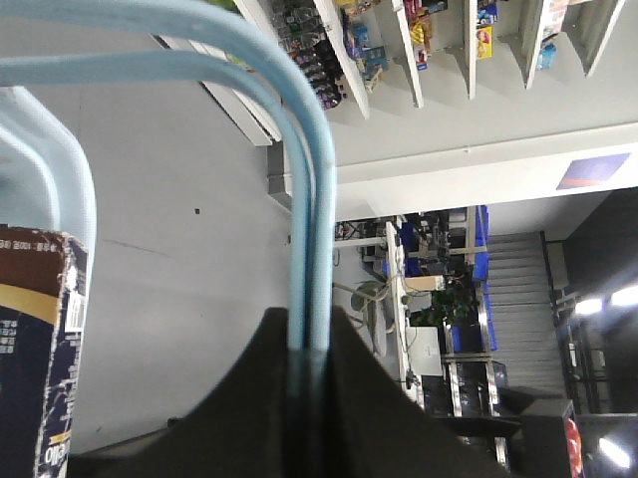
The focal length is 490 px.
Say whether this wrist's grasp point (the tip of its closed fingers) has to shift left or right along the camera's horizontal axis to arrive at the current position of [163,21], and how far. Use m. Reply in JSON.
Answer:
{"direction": "left", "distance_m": 0.030}

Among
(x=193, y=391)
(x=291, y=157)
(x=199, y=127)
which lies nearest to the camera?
(x=291, y=157)

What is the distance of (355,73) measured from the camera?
2546 mm

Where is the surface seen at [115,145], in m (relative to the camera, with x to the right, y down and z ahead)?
(-0.665, -0.247, 1.722)

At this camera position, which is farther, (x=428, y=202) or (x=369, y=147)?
(x=428, y=202)

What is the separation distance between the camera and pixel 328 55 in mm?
2505

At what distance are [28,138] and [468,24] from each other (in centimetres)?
228.9

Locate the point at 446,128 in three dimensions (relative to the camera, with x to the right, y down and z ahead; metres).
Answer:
(0.810, -0.512, 2.874)

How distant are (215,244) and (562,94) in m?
2.020

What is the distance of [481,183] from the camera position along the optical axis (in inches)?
121.58

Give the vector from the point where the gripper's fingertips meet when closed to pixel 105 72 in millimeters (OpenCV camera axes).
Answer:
(-55, -70, 16)

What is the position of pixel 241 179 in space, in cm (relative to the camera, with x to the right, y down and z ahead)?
(-36.1, -20.7, 273.9)

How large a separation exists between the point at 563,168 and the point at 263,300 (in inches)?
75.14

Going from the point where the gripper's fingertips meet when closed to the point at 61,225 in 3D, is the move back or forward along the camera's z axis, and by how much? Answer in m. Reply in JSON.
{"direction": "forward", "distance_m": 0.114}

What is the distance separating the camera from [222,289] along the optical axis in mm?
2365

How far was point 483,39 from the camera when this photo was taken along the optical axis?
7.751ft

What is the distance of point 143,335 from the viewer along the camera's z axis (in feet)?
5.738

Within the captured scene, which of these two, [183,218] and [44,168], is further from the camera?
[183,218]

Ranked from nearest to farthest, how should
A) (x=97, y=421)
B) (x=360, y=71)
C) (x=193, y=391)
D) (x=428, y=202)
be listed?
(x=97, y=421), (x=193, y=391), (x=360, y=71), (x=428, y=202)

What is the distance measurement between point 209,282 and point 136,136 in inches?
29.42

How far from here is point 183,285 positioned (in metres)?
2.038

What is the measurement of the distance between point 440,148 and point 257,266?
1.254m

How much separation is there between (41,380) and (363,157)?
9.415 feet

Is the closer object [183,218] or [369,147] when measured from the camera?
[183,218]

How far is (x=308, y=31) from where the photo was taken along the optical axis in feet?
7.452

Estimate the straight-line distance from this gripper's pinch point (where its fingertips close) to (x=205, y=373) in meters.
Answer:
2.154

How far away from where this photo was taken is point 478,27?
7.478 ft
